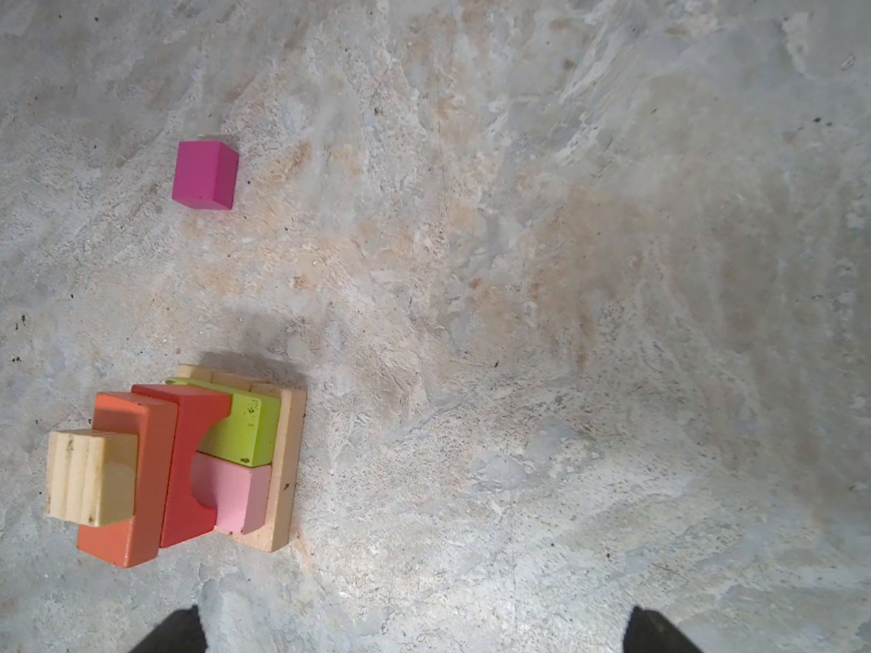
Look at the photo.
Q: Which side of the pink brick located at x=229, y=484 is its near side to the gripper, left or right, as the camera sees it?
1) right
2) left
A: 1)
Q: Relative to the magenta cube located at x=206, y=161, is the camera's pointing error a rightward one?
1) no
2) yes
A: 2)
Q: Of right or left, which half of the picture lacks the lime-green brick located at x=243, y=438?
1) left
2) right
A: 2)
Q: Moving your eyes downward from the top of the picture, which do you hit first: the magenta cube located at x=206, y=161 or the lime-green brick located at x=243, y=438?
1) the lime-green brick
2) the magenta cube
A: 2)
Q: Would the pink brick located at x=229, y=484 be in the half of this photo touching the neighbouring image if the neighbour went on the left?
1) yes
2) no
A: 1)
